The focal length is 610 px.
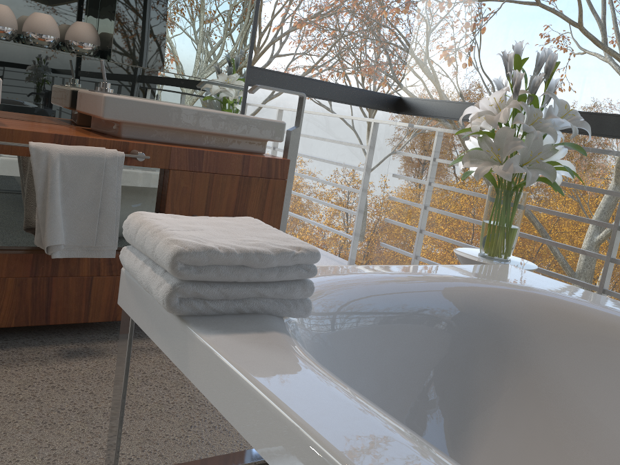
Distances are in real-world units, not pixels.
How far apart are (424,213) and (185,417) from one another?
21.8 ft

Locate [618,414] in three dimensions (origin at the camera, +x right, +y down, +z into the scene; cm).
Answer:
(75, 44, 152)

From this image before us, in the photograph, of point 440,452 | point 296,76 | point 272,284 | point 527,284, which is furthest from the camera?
point 296,76

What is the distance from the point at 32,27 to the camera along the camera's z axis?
7.51ft

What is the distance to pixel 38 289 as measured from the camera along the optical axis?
80.2 inches

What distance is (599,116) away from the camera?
244 cm

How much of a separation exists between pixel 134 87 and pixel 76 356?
1128 millimetres

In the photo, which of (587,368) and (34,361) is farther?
(34,361)

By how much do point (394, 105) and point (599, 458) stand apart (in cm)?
225

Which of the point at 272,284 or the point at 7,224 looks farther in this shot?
the point at 7,224

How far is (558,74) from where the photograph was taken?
15.3 feet

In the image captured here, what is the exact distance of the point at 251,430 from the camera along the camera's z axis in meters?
0.85

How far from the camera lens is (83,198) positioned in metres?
1.96

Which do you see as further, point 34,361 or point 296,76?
point 296,76

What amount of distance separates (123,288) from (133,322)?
8cm

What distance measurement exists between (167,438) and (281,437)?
0.94m

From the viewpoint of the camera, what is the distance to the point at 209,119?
2.30 meters

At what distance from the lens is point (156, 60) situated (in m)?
2.52

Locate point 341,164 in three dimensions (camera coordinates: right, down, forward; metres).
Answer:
(0.43, -0.95, 8.58)

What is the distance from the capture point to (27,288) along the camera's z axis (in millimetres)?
2016

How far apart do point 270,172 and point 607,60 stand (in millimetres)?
15462

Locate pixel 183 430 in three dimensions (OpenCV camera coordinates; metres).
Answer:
(-0.34, 0.54, 1.67)

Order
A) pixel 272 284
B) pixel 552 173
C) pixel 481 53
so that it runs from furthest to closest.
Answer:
pixel 481 53
pixel 552 173
pixel 272 284
